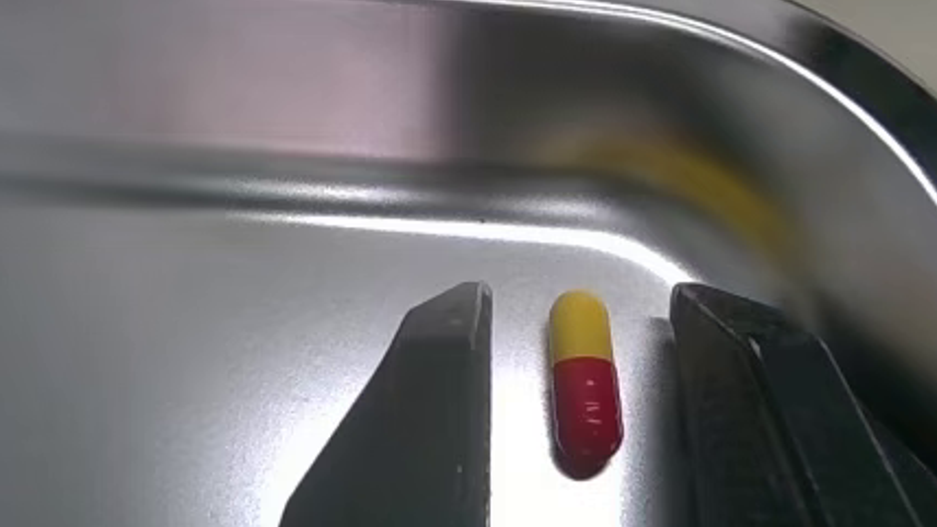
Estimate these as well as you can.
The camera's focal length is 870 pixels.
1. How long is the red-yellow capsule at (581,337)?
2.2 cm
